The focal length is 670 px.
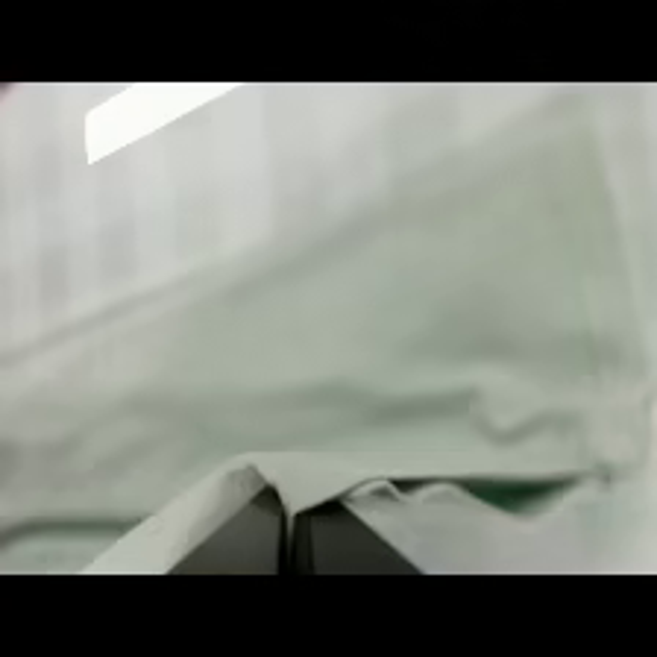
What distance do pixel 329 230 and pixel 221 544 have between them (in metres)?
0.254

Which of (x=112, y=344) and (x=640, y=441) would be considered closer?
(x=640, y=441)

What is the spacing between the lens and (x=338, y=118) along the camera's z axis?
364mm

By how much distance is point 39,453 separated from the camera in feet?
1.686

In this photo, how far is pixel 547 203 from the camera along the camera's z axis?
0.300m

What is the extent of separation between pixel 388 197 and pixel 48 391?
1.012 feet

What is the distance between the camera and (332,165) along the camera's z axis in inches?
14.45

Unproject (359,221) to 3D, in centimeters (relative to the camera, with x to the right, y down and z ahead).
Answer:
(3.9, -7.7, 35.7)

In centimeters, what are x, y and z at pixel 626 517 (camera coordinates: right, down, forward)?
(14.1, 6.3, 27.9)

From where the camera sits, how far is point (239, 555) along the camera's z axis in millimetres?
138

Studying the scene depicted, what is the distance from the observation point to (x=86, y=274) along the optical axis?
19.60 inches

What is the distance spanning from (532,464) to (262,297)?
17.8 cm

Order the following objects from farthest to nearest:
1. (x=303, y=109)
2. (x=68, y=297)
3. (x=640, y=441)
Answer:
(x=68, y=297)
(x=303, y=109)
(x=640, y=441)

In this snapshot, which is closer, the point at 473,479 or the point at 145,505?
the point at 473,479

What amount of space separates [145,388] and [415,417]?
0.646 ft

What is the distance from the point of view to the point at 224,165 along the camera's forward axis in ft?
1.366

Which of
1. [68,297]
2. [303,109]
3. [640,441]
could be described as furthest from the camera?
[68,297]

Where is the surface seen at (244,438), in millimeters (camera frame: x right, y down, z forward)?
(-24, 43, 398)

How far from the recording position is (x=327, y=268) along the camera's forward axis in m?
0.370

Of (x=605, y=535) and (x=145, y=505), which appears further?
(x=145, y=505)

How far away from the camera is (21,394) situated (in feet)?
1.760

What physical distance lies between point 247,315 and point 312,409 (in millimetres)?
73

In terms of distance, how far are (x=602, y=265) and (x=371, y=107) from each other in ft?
0.476
